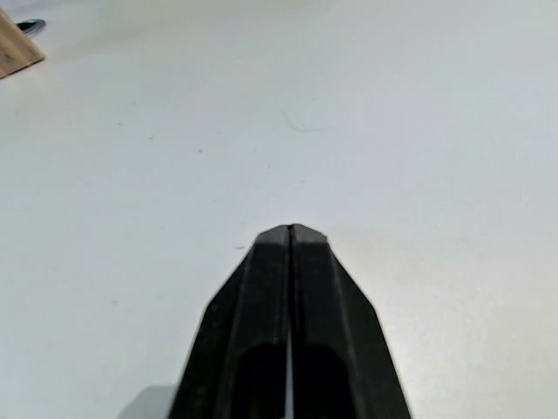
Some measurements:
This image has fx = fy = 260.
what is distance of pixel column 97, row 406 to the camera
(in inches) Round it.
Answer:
approx. 3 inches
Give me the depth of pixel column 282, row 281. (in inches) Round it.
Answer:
approx. 3 inches
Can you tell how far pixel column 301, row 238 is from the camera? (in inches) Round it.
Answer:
approx. 3 inches
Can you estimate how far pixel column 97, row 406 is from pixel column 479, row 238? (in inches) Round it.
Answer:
approx. 5 inches
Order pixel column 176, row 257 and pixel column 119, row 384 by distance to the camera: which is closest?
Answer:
pixel column 119, row 384
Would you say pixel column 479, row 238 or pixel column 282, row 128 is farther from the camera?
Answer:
pixel column 282, row 128
